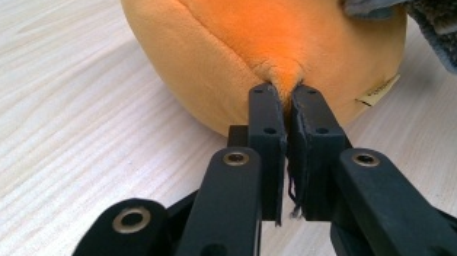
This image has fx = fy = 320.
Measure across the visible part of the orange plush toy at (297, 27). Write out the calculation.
Actual span ≈ 12.5 cm
Edge pixels: (131, 27), (403, 27)
Apparent span = 403 − 131 = 272 px
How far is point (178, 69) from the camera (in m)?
0.139
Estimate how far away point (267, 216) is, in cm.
8.1
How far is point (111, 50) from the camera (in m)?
0.213
